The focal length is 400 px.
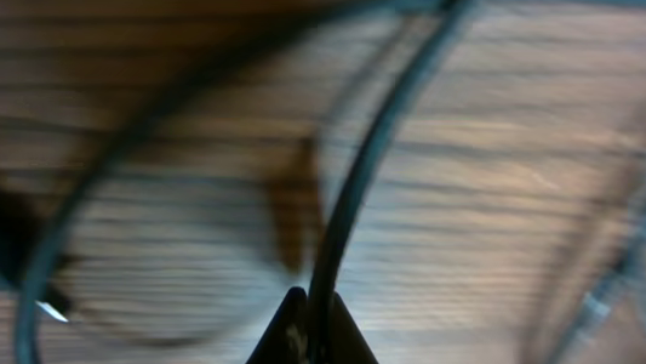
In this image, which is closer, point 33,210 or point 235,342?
point 33,210

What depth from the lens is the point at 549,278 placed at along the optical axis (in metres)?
0.114

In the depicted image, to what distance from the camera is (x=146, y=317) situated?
0.102m

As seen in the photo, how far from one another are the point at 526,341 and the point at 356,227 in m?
0.091

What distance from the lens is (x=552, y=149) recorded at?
82 millimetres

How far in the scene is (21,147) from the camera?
0.067 meters

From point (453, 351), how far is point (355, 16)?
119mm

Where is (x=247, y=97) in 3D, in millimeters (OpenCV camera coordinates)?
(-13, -14, 66)

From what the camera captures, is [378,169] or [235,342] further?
[235,342]

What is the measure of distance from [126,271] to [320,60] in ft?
0.216

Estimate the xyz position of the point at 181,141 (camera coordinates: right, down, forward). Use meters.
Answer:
(-0.025, -0.007, 0.070)

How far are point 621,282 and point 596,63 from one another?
3.24 inches

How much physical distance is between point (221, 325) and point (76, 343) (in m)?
0.039

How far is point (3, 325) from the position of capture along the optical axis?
0.097m

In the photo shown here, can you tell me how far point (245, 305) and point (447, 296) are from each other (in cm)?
5.7

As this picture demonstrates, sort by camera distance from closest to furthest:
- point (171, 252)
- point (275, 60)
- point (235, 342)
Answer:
point (275, 60) < point (171, 252) < point (235, 342)

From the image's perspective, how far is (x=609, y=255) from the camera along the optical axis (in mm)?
110

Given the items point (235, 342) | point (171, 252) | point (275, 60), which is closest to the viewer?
point (275, 60)

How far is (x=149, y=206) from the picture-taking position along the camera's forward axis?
7.9 cm

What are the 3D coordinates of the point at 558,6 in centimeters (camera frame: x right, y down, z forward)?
(3.8, -2.8, 6.3)

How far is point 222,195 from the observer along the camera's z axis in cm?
7.9

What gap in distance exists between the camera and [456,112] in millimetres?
73
